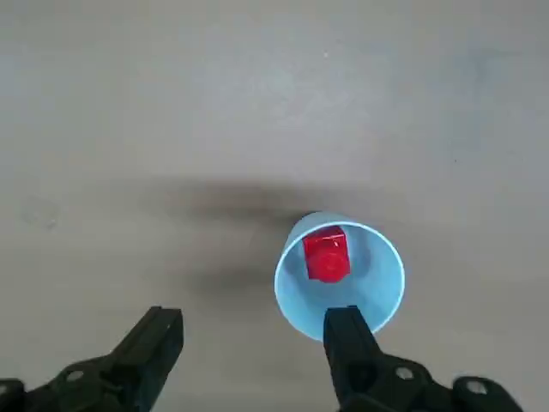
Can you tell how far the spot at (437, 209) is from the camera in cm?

27

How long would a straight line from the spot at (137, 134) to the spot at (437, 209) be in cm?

25

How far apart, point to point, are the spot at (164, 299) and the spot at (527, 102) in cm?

33

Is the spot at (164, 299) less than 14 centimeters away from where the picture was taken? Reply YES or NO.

NO

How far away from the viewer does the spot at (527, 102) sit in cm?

26

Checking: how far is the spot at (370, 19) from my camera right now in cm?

24

